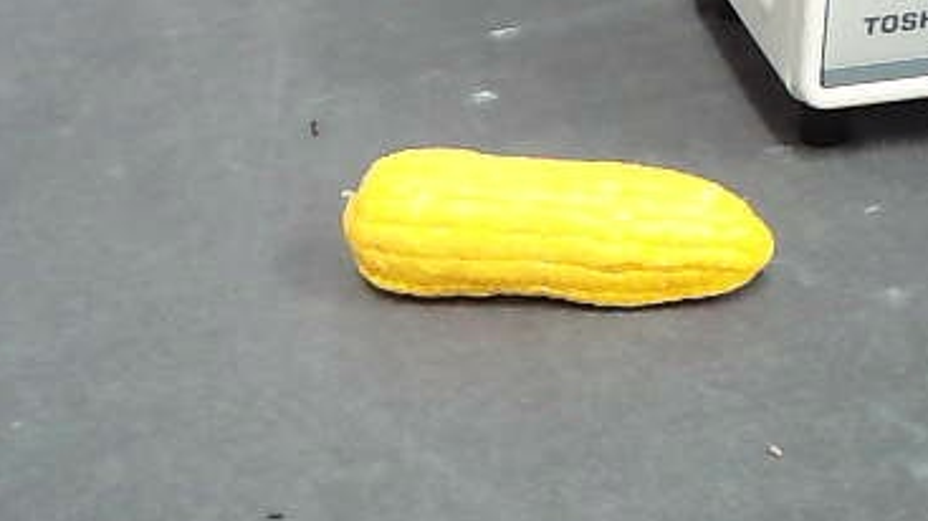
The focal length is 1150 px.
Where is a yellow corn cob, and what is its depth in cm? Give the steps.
Pixel: (441, 221)
Endpoints: (344, 217), (771, 240)
Span in pixels = √((771 − 344)² + (240 − 217)²) = 428 px
Real span ≈ 13.5 cm
Depth = focal length × real span / span in pixels = 1150 × 13.5 / 428 = 36.3 cm
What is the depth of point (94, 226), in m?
0.448
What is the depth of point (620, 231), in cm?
34.9
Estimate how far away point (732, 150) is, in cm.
44.5
